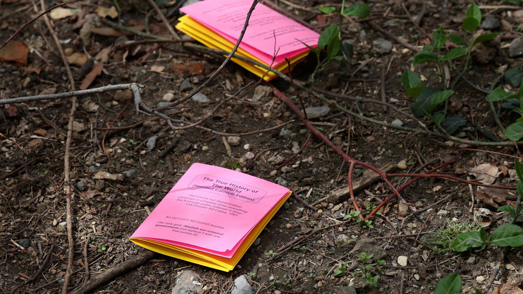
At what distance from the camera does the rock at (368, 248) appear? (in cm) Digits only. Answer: 53.1
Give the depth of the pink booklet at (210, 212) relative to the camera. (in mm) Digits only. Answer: 574
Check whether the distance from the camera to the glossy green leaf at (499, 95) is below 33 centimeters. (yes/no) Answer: No.
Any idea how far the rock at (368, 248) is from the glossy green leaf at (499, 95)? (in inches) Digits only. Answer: 8.9
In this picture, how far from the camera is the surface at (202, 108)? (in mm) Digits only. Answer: 707
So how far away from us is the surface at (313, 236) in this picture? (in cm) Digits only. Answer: 56.0
